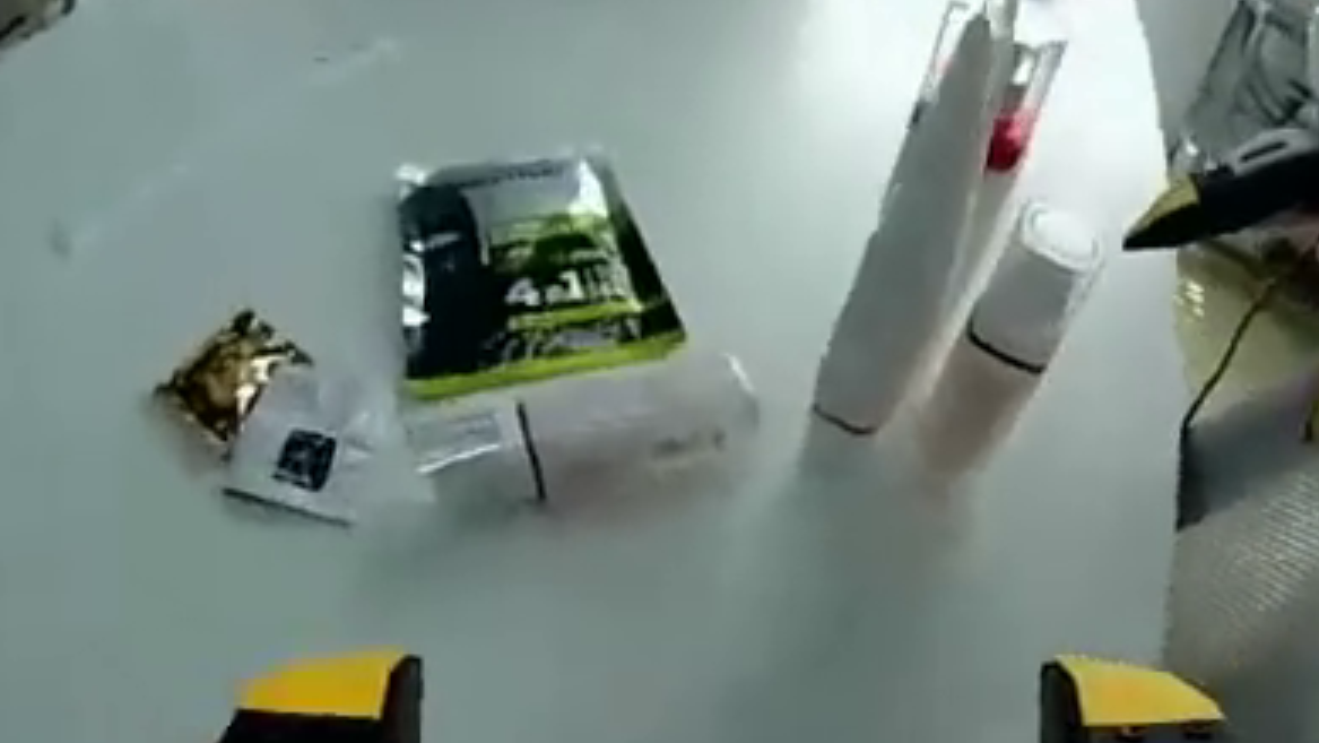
In a horizontally flipped copy of this photo, is the small gold packet located at column 215, row 388 to the right or left of the slim white bottle located at column 893, row 313?
Answer: Right
Which side of the frame, left or right, is free of the small gold packet located at column 215, row 388?
Answer: Right
